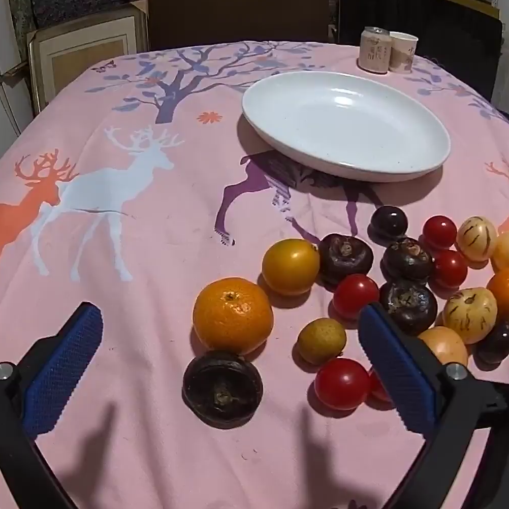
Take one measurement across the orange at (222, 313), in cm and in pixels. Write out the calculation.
Physical size ≈ 4.6 cm
Edge pixels: (193, 308), (273, 322)
Size in pixels = sqrt((273 - 193)^2 + (322 - 308)^2) = 81 px
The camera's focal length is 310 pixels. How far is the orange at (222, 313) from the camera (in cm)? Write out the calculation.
Depth = focal length * physical size / size in pixels = 310 * 4.6 / 81 = 17.6 cm
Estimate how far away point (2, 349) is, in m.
0.170
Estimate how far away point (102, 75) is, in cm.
57.7
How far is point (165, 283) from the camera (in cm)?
21.7
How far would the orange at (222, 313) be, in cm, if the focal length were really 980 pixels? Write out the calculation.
Depth = focal length * physical size / size in pixels = 980 * 4.6 / 81 = 55.7 cm
